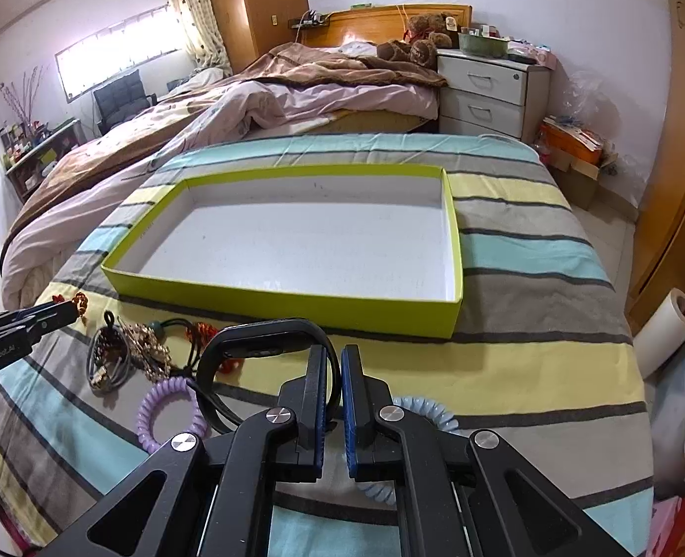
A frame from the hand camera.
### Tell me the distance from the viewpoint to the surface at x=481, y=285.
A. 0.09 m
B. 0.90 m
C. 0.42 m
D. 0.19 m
D. 0.19 m

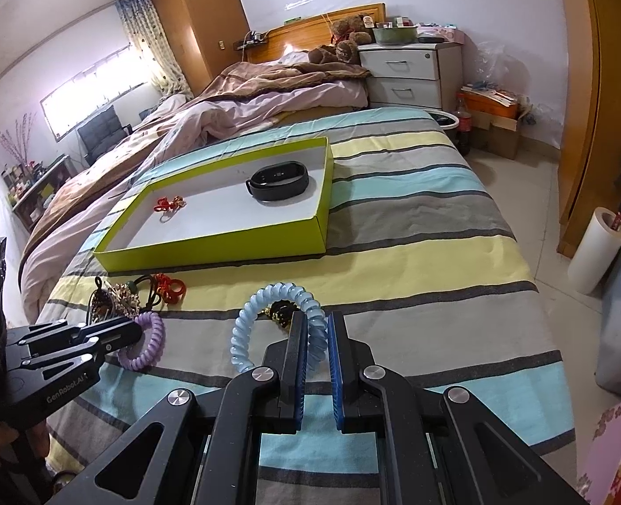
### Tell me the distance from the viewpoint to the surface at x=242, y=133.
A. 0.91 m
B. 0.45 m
A. 0.91 m

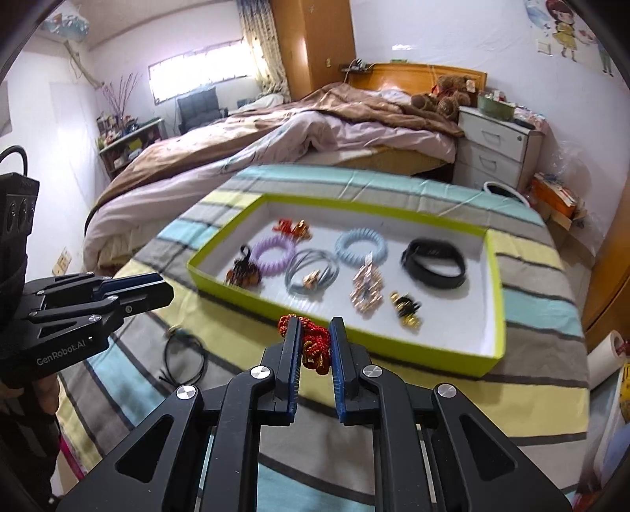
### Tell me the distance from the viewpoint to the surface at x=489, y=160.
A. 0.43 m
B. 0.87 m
B. 0.87 m

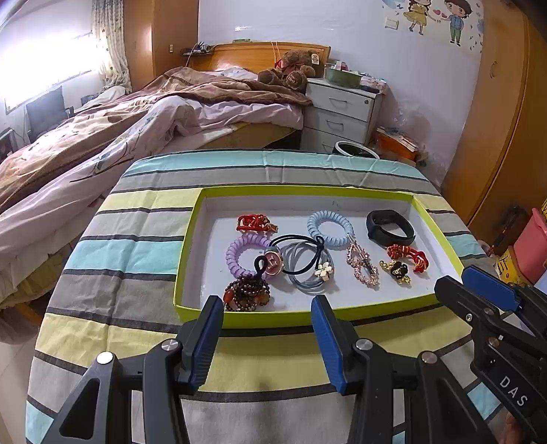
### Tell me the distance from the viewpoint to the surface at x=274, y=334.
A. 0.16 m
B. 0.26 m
A. 0.16 m

